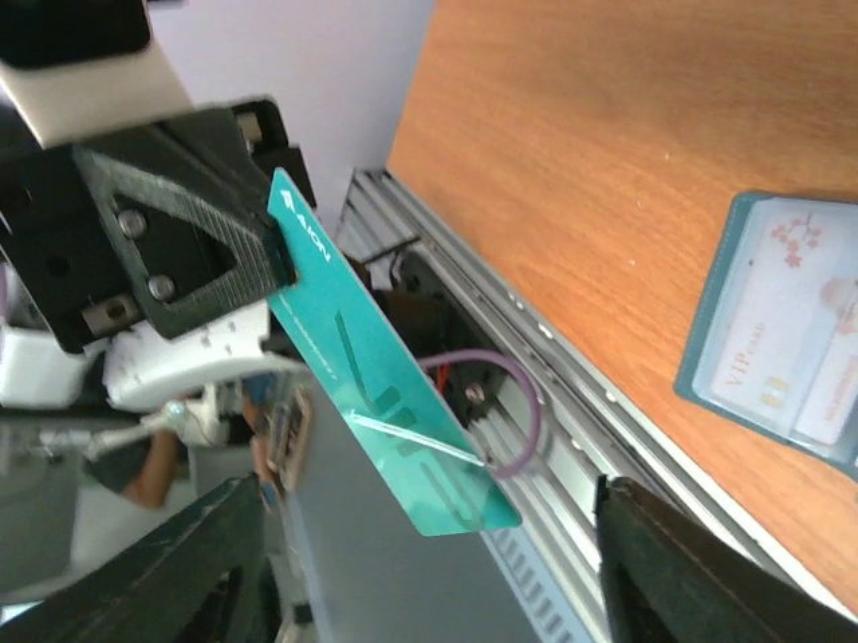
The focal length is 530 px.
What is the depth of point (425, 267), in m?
0.499
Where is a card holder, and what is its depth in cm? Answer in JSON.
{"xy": [770, 361], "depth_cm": 22.2}
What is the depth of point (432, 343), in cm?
44.1
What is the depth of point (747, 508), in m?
0.239
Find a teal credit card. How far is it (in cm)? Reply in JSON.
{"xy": [382, 394], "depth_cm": 12.1}
